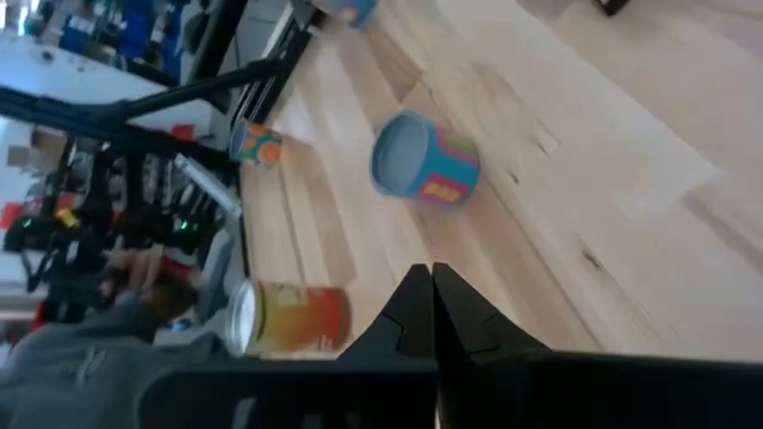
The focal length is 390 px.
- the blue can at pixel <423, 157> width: 5.5 cm
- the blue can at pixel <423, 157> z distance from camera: 26.8 cm
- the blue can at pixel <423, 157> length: 8.2 cm
